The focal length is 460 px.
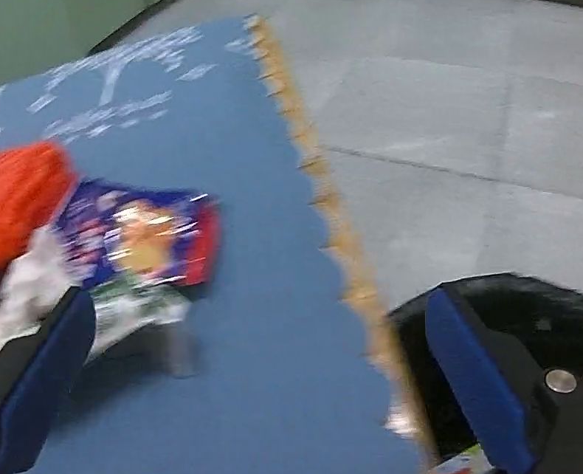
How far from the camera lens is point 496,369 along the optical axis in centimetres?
8.1

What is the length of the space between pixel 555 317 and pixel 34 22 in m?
1.848

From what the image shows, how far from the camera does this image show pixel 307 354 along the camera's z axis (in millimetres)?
215

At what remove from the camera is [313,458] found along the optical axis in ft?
0.589

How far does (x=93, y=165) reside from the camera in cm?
34.1

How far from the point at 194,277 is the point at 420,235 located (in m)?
0.721

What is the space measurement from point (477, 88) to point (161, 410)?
124.1 centimetres

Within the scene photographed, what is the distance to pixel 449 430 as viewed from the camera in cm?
53.9

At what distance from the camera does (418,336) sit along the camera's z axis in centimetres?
45.3

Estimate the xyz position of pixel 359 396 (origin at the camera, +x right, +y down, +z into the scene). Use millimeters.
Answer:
(31, 73, 196)

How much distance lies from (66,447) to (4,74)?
5.522 feet

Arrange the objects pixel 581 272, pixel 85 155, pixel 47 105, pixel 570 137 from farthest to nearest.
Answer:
1. pixel 570 137
2. pixel 581 272
3. pixel 47 105
4. pixel 85 155

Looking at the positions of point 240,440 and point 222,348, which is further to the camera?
point 222,348

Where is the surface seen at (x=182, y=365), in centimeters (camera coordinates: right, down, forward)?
(-5.1, 6.3, 21.0)

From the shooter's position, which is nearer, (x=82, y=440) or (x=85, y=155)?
(x=82, y=440)

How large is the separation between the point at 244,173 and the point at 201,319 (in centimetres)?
11.6

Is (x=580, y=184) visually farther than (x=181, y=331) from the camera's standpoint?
Yes

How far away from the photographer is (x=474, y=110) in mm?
1113

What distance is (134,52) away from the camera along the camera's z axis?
0.470m

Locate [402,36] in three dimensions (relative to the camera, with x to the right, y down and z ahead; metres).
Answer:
(0.399, -0.684, 1.438)

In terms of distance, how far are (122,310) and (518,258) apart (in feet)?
2.608

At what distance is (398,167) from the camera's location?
1022 mm

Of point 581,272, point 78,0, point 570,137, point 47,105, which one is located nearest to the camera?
point 47,105
